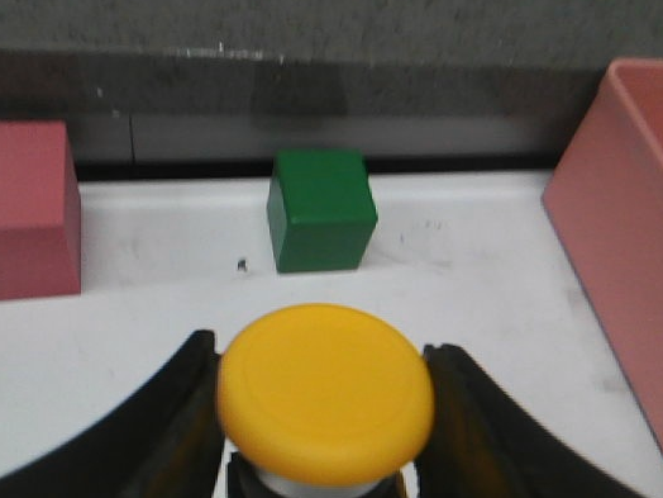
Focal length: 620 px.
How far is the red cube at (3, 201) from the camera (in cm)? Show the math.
Physical size ≈ 8.4 cm
Endpoints: (3, 122), (3, 298)
Size in the image = 298 − 122 = 176 px
Depth = focal length × physical size / size in the image = 620 × 8.4 / 176 = 29.6 cm
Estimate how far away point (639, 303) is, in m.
0.332
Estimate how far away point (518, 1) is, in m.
0.387
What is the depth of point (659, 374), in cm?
32.2
